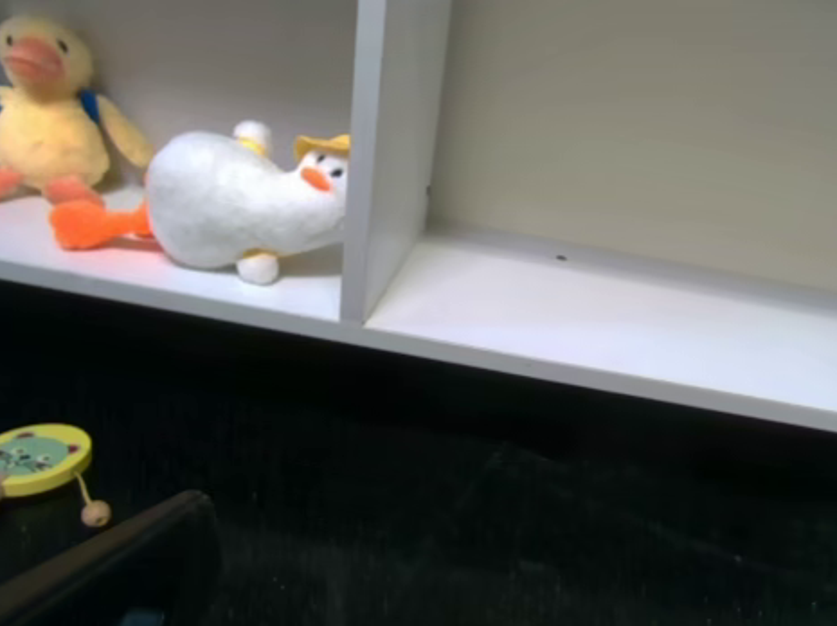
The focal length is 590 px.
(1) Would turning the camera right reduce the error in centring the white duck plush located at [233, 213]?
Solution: no
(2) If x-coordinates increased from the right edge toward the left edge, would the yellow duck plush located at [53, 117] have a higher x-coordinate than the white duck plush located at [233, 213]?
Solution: yes
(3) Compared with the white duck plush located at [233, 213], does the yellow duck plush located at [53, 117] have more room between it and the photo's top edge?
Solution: no
